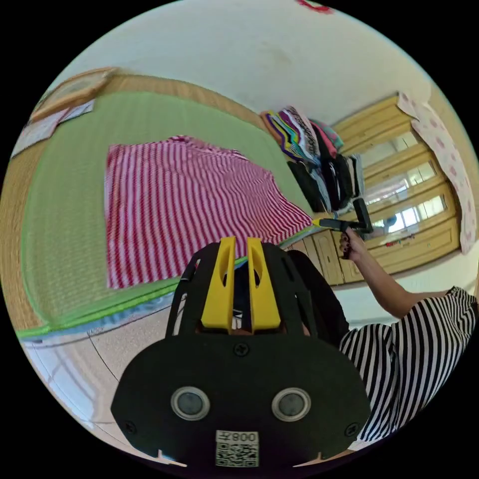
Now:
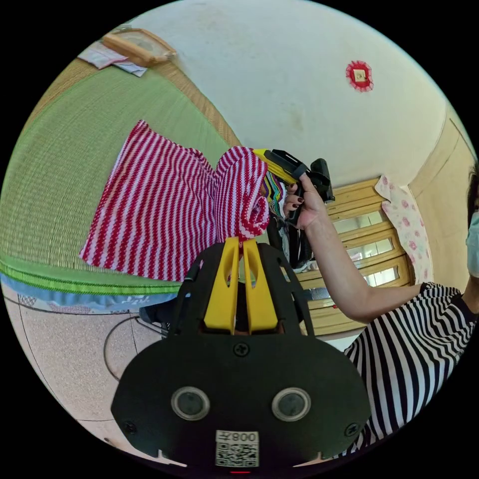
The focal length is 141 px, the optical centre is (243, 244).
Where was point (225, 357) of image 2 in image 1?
on the gripper
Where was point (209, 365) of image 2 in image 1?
on the gripper
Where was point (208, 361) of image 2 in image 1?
on the gripper
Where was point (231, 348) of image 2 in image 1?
on the gripper
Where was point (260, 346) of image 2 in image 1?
on the gripper
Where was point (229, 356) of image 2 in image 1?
on the gripper
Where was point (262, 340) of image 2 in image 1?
on the gripper
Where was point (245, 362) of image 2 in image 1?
on the gripper
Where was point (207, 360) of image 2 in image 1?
on the gripper
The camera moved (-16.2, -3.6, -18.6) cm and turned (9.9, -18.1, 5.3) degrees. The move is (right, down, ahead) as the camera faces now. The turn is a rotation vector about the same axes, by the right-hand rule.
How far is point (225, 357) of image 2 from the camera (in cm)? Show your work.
Match in image 1: it moves with the camera, so can't triangulate
Depth ≈ 4.5 cm
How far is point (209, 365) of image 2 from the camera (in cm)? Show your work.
Match in image 1: it moves with the camera, so can't triangulate
Depth ≈ 4.2 cm
